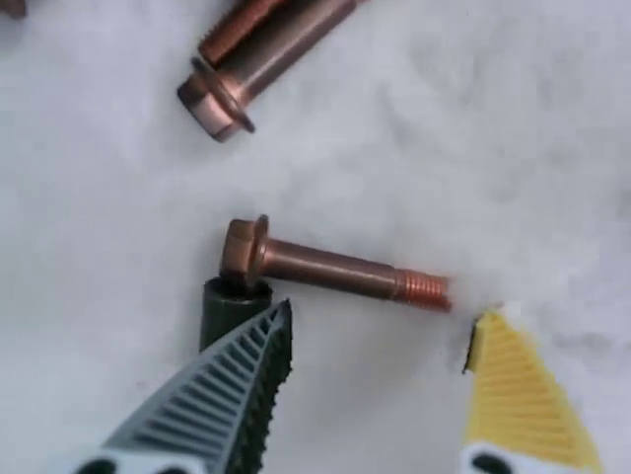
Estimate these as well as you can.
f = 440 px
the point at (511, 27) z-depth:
125 mm
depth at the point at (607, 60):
128 mm
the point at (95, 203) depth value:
124 mm
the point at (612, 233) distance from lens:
140 mm
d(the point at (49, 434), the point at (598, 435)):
183 mm
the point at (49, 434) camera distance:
140 mm
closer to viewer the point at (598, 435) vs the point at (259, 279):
the point at (259, 279)
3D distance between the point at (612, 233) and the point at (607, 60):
52 mm
